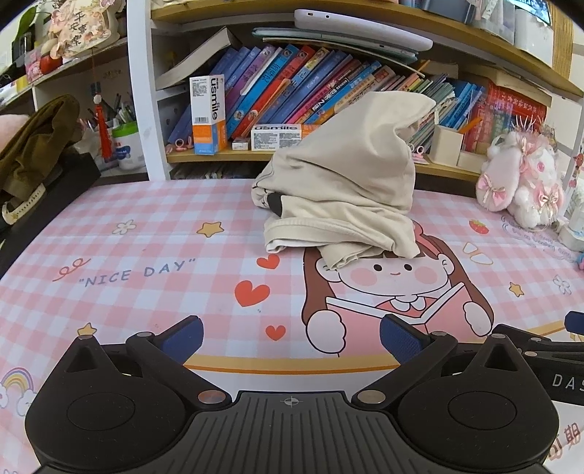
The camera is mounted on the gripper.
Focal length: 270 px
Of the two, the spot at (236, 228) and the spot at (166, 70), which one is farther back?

The spot at (166, 70)

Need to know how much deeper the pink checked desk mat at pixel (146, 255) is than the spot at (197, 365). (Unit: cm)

10.4 cm

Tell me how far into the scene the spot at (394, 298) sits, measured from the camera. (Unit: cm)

25.1 cm

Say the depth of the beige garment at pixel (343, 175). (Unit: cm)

26.5 cm

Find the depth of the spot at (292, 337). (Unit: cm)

21.6 cm

